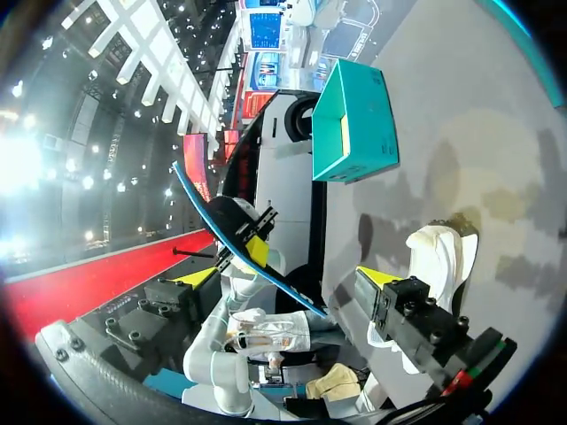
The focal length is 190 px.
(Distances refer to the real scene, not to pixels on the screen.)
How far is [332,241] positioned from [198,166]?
21.644 ft

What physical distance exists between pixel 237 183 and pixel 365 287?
107.88 inches

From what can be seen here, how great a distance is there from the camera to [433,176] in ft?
0.917

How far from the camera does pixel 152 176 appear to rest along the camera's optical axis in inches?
204.34

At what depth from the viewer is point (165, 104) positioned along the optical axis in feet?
16.569

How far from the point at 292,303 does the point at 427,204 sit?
2.790m

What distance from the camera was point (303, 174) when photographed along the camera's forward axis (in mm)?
2738

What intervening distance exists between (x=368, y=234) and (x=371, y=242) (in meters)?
0.030

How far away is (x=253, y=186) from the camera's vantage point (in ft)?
9.029

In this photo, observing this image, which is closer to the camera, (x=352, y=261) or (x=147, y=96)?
(x=352, y=261)

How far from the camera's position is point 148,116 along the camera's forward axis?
4465 millimetres

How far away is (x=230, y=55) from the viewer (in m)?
6.251

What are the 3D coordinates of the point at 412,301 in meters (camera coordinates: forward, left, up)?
(0.061, -0.055, -0.043)

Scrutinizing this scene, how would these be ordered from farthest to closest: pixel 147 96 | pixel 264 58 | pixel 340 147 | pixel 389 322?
1. pixel 264 58
2. pixel 147 96
3. pixel 340 147
4. pixel 389 322

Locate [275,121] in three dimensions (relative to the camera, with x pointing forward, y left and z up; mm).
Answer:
(2704, 180, 1272)

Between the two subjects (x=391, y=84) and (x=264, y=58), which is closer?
(x=391, y=84)

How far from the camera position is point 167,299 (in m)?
0.062

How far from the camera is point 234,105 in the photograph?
6.596m

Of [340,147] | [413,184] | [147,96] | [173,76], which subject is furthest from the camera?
[173,76]

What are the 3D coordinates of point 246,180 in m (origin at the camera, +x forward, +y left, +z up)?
(2.720, 0.604, 0.355)

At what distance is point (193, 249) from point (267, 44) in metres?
8.564

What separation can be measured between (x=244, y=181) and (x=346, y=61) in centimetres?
246.3

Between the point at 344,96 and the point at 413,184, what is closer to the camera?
the point at 413,184
